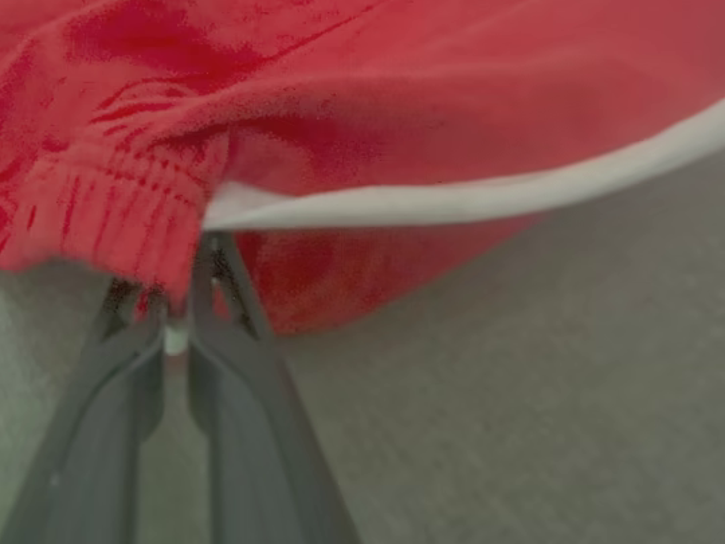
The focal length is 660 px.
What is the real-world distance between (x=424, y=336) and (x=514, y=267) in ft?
0.13

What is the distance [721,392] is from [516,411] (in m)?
0.06

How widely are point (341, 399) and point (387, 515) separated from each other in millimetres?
27

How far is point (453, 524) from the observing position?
0.14m

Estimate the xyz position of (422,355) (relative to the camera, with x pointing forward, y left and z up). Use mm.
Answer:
(172, -14, -20)

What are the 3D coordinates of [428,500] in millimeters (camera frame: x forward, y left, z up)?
(146, -13, -47)

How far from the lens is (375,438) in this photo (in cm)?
15.2

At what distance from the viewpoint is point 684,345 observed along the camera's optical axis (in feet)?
0.65

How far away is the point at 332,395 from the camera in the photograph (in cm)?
15.7

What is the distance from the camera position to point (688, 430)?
0.586 feet

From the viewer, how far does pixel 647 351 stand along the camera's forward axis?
19.4 centimetres

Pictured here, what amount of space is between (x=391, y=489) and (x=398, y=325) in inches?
1.77

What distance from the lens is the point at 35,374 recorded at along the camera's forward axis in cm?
13.6

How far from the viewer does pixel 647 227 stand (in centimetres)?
23.3

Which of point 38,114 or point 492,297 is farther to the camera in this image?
point 492,297
